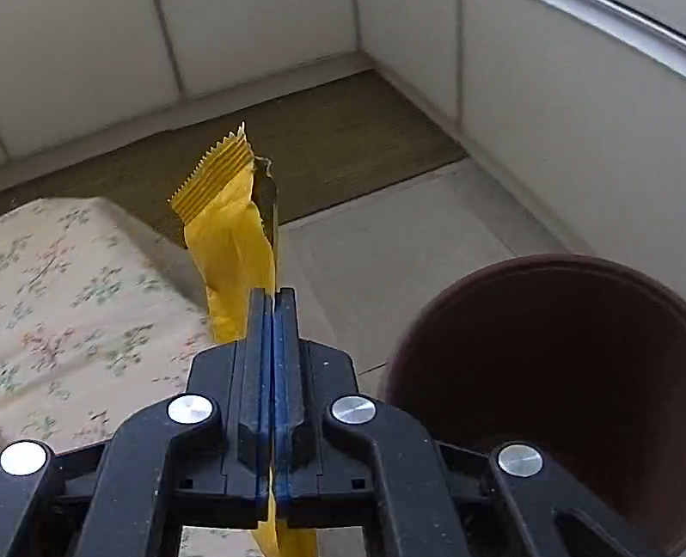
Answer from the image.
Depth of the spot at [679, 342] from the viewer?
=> 35.1 cm.
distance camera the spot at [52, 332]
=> 42.1 cm.
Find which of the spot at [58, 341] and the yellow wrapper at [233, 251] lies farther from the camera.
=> The spot at [58, 341].
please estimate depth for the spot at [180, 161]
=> 101.1 cm.
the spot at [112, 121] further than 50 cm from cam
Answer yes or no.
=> Yes.
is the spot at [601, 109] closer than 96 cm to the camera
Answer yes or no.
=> Yes.
